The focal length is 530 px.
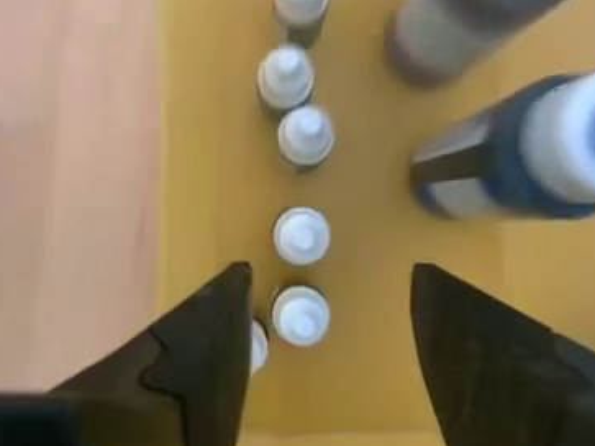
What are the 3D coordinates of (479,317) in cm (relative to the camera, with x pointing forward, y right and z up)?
(8.3, 2.8, -1.4)

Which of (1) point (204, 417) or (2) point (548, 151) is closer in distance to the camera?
(1) point (204, 417)

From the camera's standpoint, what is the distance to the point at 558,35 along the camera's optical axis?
0.214 meters

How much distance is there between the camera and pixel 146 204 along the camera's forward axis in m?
0.200

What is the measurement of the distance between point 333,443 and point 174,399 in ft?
0.518

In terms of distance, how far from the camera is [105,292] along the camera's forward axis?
198mm

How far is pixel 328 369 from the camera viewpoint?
0.203m

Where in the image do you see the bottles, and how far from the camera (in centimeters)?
(300, 230), 16.1 centimeters

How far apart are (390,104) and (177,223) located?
94 millimetres

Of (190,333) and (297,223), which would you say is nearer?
(190,333)

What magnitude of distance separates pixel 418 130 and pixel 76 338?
0.153m

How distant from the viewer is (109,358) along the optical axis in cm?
6.8

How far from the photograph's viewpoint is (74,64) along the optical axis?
0.199 meters

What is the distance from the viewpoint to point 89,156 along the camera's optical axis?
7.82 inches

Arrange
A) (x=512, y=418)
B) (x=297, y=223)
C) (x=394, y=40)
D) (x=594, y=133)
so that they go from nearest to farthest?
1. (x=512, y=418)
2. (x=594, y=133)
3. (x=297, y=223)
4. (x=394, y=40)

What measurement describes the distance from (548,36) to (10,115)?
0.699 feet

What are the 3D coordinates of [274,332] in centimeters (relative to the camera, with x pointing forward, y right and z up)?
(20.2, -0.9, -4.1)

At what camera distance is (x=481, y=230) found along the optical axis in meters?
0.209
